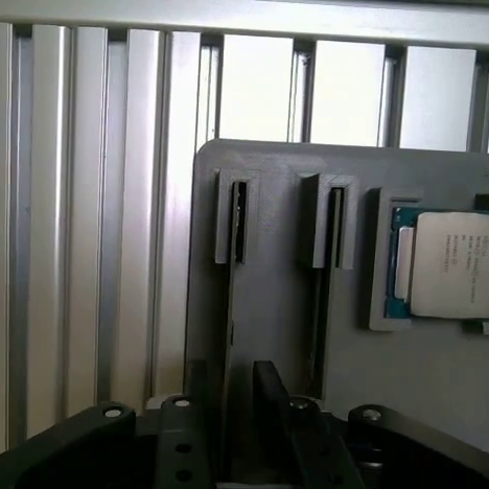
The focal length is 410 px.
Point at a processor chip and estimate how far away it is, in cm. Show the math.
Location: (460, 263)
Edges: (455, 318), (463, 212)
Size in pixels = √((463 − 455)² + (318 − 212)²) = 106 px
Physical size ≈ 4.2 cm
Distance from the camera = focal length × physical size ÷ size in pixels = 410 × 4.2 ÷ 106 = 16.2 cm
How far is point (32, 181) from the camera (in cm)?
17.8
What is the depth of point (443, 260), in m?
0.161
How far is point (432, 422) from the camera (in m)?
0.180
